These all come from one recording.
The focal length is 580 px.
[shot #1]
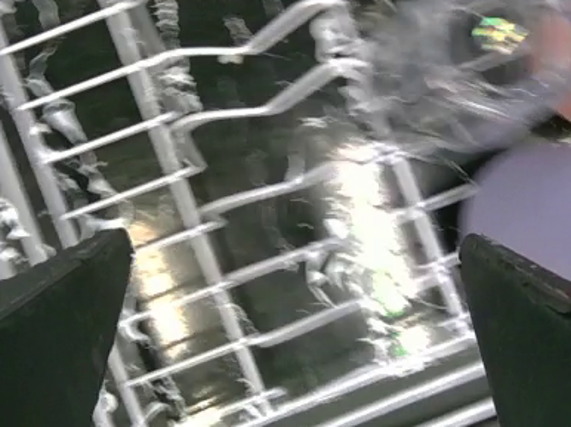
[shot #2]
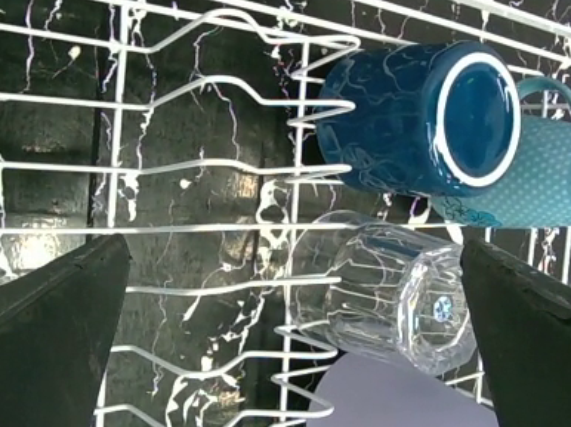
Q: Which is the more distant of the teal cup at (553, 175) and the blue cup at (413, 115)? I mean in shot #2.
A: The more distant is the teal cup.
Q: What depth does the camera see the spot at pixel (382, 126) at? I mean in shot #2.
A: Depth: 30.4 centimetres.
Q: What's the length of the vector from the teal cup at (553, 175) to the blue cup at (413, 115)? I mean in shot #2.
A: It's about 10.8 centimetres.
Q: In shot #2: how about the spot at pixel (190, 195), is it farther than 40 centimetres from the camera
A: no
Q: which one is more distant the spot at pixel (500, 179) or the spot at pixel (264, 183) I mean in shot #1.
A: That's the spot at pixel (264, 183).
